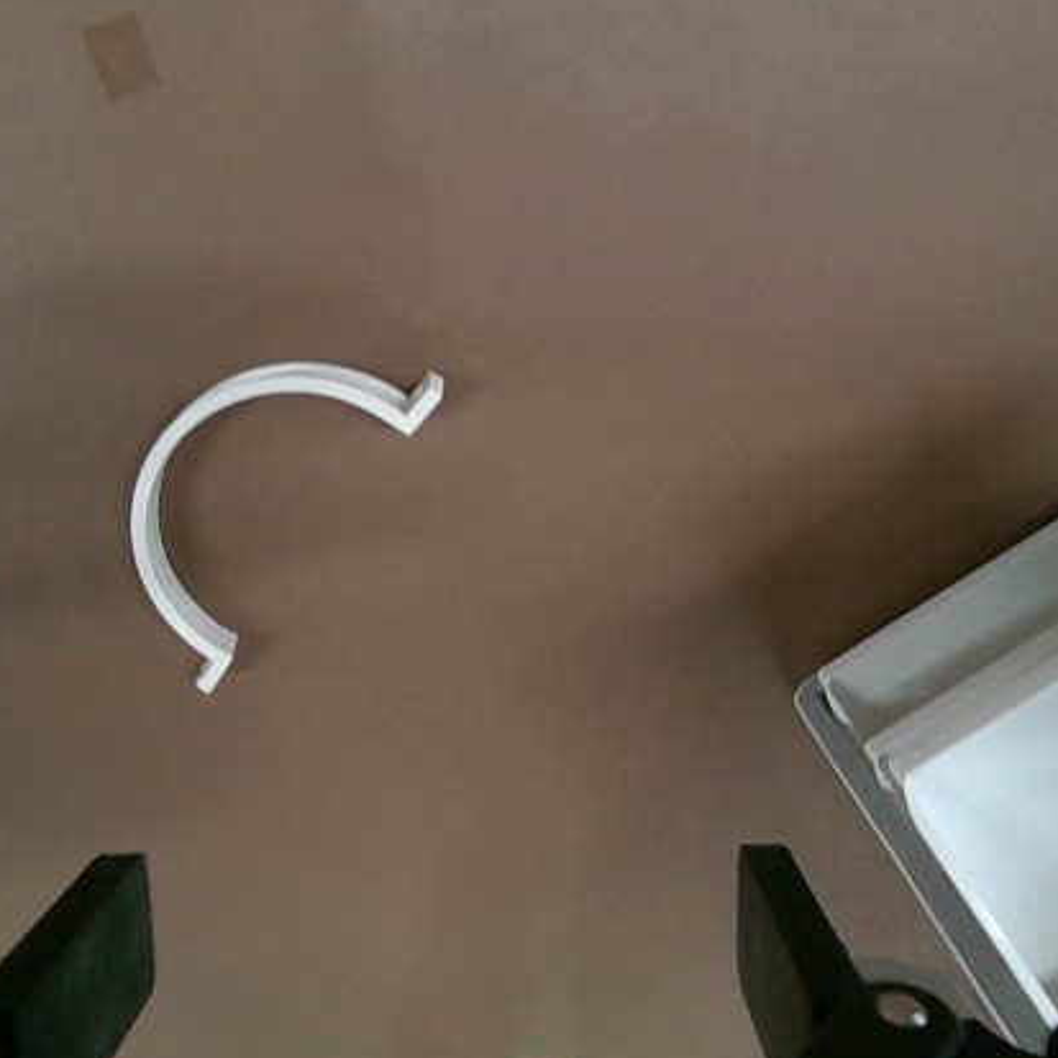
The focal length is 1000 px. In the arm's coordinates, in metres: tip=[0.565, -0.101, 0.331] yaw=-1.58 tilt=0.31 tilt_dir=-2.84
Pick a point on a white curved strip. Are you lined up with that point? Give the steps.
White curved strip: at (406, 411)
Where the gripper would land: (420, 364)
Gap right in the image ≈ -0.008 m
Gap up in the image ≈ -0.018 m
Image right, in the arm's axes = (cos(yaw), sin(yaw)) = (cos(-1.58), sin(-1.58)) = (-0.009, -1.000)
Image up, in the arm's axes = (-sin(yaw), cos(yaw)) = (1.000, -0.009)
Move = gap right * image right + gap up * image up = -0.008 * (-0.009, -1.000) + (-0.018) * (1.000, -0.009) = (-0.018, 0.008) m
New position = tip + move = (0.565, -0.101) + (-0.018, 0.008) = (0.547, -0.093) m
Length of the move = sqrt((-0.018)^2 + 0.008^2) = 0.01970 m
Lined up (within 0.02 m)? 0.01970 < 0.02, so yes
